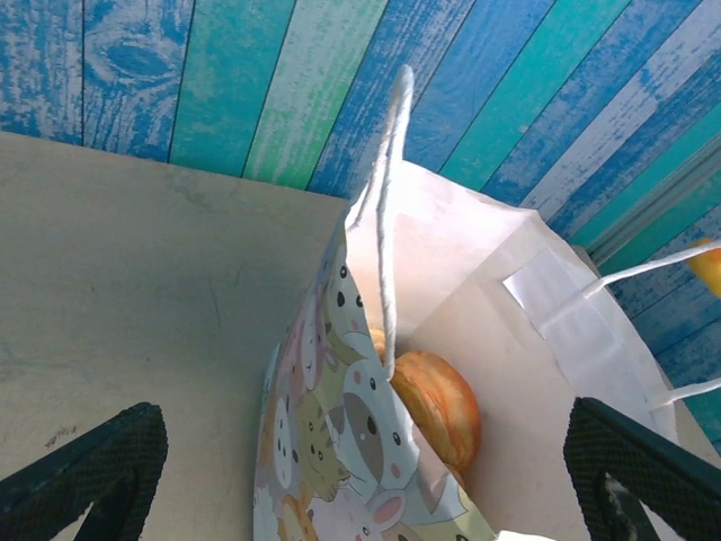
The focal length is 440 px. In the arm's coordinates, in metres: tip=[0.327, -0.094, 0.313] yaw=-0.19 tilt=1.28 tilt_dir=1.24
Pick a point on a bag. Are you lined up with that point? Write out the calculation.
Bag: pixel (346, 468)
Spot straight below the gripper: below the picture
Error right in the picture ≈ 0.033 m
Error up in the picture ≈ 0.026 m
Picture right, in the arm's axes = (cos(yaw), sin(yaw)) = (cos(-0.19), sin(-0.19)) = (0.982, -0.189)
Picture up, in the arm's axes = (-sin(yaw), cos(yaw)) = (0.189, 0.982)
Move = error right · picture right + error up · picture up = 0.033 · (0.982, -0.189) + 0.026 · (0.189, 0.982) = (0.037, 0.019) m
Target = tip + move = (0.327, -0.094) + (0.037, 0.019) = (0.364, -0.075) m
Length of the move = √(0.037² + 0.019²) = 0.042 m
Lined up (within 0.02 m)? 0.042 ≥ 0.02, so no
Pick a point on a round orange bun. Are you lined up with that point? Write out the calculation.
Round orange bun: pixel (436, 395)
Spot straight below the gripper: below the picture
Error right in the picture ≈ 0.118 m
Error up in the picture ≈ 0.105 m
Picture right, in the arm's axes = (cos(yaw), sin(yaw)) = (cos(-0.19), sin(-0.19)) = (0.982, -0.189)
Picture up, in the arm's axes = (-sin(yaw), cos(yaw)) = (0.189, 0.982)
Move = error right · picture right + error up · picture up = 0.118 · (0.982, -0.189) + 0.105 · (0.189, 0.982) = (0.136, 0.081) m
Target = tip + move = (0.327, -0.094) + (0.136, 0.081) = (0.463, -0.013) m
Length of the move = √(0.136² + 0.081²) = 0.158 m
Lined up (within 0.02 m)? 0.158 ≥ 0.02, so no
